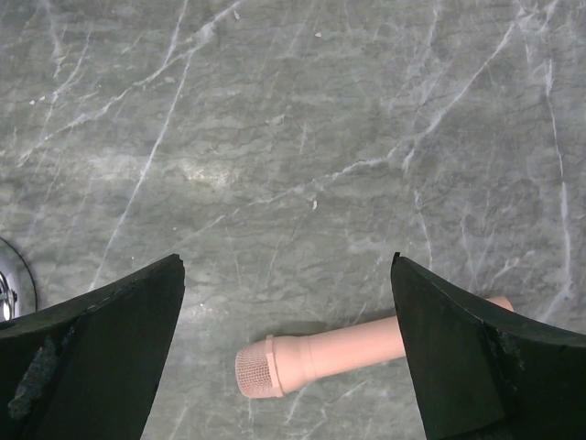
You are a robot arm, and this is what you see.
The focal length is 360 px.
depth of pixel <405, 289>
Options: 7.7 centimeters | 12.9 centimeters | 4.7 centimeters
12.9 centimeters
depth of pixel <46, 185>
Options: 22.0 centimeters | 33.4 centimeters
33.4 centimeters
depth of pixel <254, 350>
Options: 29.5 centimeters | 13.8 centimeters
29.5 centimeters
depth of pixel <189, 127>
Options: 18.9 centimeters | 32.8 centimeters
32.8 centimeters
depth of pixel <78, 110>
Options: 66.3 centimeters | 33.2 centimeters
33.2 centimeters
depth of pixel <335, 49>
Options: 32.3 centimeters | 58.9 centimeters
32.3 centimeters
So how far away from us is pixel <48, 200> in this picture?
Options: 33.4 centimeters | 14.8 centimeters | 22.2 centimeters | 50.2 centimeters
33.4 centimeters
